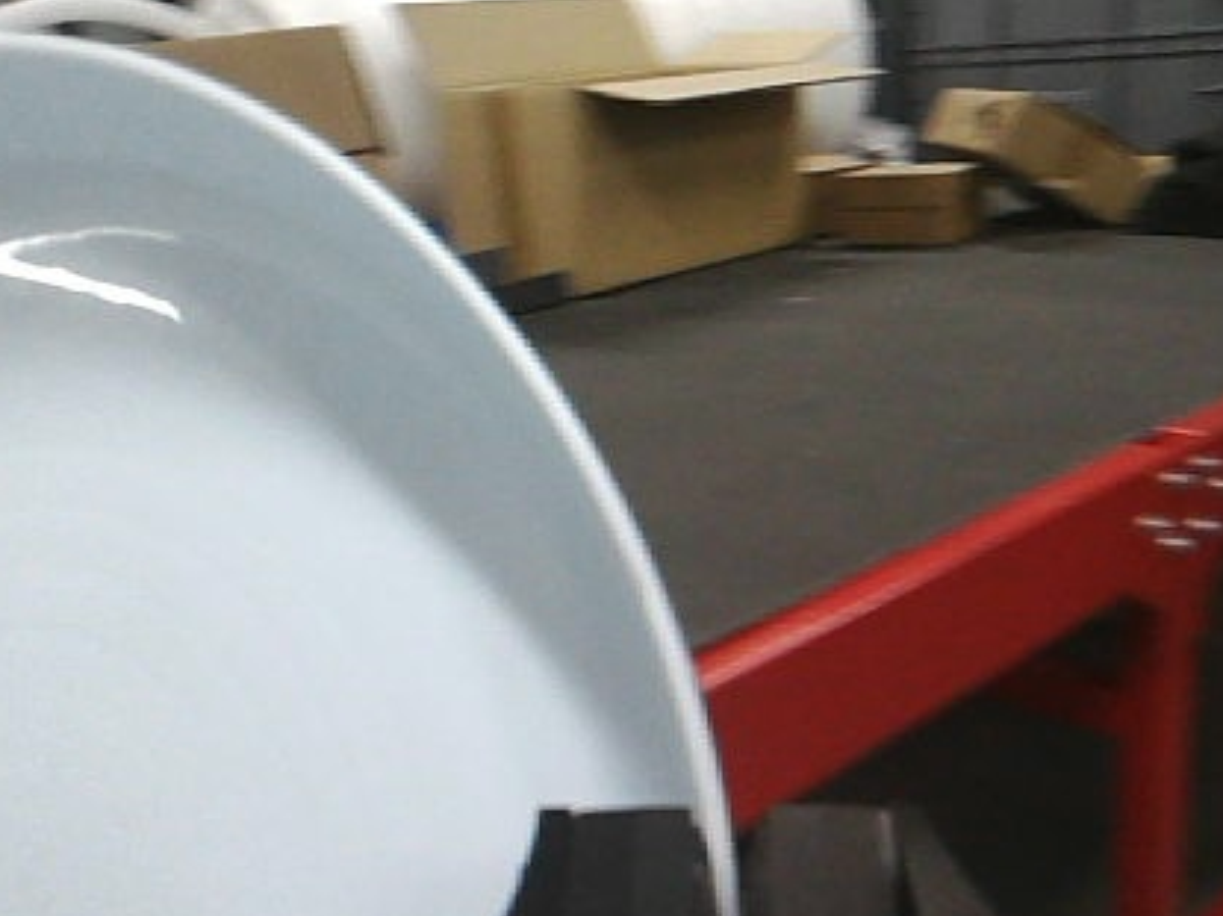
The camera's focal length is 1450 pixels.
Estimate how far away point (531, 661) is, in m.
0.155
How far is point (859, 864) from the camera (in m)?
0.110
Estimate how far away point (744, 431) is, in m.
1.238
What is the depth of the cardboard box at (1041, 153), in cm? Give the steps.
True size ≈ 10.7 cm
Edge pixels: (1030, 179), (1063, 107)
Size in pixels = √((1063 − 1030)² + (179 − 107)²) = 79 px
Distance from the camera = focal length × true size / size in pixels = 1450 × 10.7 / 79 = 196.4 cm
